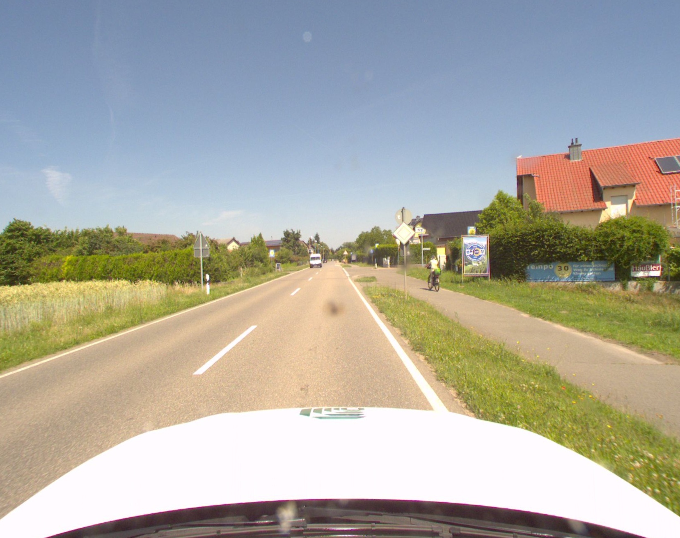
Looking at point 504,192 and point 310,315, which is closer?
point 310,315

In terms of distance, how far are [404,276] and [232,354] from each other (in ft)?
85.2

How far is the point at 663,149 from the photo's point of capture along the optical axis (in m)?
30.3

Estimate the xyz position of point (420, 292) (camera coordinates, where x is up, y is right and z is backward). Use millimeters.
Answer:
(-1091, 3879, -19644)

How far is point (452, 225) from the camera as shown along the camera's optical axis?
6275 cm

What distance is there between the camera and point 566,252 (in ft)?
66.5

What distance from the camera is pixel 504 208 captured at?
2725 centimetres

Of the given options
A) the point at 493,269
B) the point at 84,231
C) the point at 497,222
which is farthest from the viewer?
the point at 84,231

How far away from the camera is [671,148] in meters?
30.1

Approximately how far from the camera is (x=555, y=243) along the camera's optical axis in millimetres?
20249

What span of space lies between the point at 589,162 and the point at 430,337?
3192 cm

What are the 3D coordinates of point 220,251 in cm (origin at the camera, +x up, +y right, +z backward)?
(155, -1071, -3488)

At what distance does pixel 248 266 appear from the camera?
37.5 meters

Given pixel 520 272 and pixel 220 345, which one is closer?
pixel 220 345

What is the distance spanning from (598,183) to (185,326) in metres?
30.9

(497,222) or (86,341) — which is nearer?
(86,341)

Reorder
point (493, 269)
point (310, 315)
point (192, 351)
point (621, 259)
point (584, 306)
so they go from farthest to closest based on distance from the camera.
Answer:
1. point (493, 269)
2. point (621, 259)
3. point (584, 306)
4. point (310, 315)
5. point (192, 351)

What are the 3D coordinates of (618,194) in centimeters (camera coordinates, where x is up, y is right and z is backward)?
(502, 1879, -2761)

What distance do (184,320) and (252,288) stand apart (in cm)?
1221

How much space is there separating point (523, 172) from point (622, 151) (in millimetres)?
7097

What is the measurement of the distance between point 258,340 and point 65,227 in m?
45.6

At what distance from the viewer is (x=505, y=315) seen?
12.5 m

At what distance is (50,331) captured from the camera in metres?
9.08
